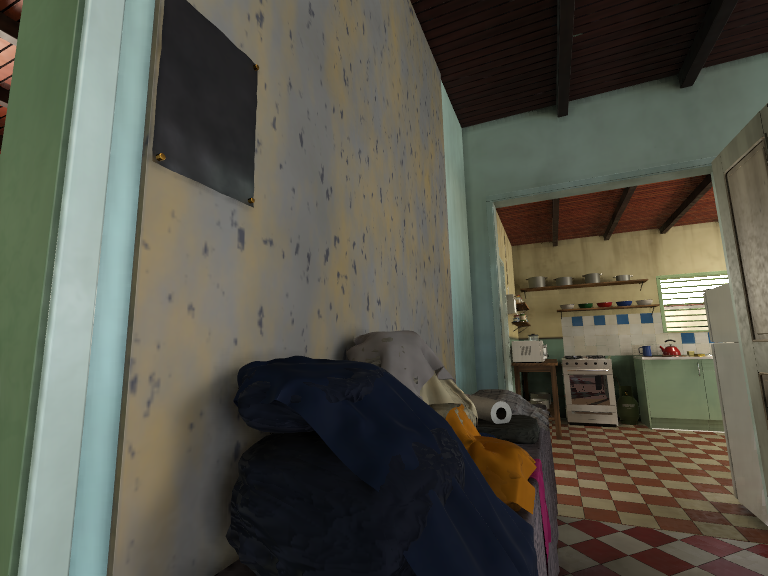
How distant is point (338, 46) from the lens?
1104 millimetres

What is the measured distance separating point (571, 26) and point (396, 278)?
5.368 feet

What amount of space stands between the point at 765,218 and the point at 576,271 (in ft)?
14.40

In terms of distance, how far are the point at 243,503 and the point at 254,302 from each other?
0.33 m

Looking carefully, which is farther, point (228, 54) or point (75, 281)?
point (228, 54)

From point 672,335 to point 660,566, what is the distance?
14.671ft

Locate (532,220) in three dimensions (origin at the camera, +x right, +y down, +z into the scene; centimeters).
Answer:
(199.6, -90.7, 513.6)

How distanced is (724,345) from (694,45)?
1853 mm

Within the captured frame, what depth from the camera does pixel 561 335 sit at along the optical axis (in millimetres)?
5941

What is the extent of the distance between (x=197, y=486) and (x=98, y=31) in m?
0.63

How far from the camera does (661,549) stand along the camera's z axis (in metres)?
2.03

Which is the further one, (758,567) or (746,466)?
(746,466)

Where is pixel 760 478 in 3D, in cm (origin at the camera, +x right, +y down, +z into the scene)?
(218.6, 110.6, 221.9)

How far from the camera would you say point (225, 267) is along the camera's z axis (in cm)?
64.6

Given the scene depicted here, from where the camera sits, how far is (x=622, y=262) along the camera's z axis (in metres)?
5.74

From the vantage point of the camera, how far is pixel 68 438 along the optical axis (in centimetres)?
42.0

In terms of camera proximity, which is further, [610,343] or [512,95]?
[610,343]

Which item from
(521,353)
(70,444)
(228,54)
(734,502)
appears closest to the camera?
(70,444)

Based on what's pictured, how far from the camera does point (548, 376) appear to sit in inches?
233.70

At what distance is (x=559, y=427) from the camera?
14.677 feet

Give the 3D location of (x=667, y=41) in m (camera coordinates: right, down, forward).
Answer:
(1.587, -1.380, 2.139)

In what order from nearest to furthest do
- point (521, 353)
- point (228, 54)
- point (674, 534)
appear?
point (228, 54) → point (674, 534) → point (521, 353)

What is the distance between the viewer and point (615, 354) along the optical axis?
561.7cm
